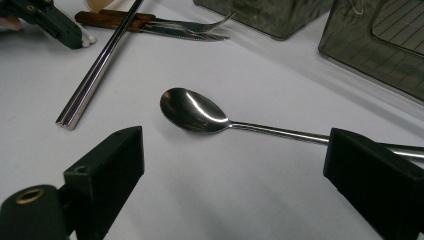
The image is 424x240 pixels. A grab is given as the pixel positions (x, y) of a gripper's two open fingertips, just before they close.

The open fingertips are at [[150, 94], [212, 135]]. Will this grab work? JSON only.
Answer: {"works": false, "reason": "slips"}

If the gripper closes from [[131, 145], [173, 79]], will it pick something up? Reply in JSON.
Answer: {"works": false, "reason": "slips"}

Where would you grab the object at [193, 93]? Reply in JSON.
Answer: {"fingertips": [[169, 146], [206, 86]]}

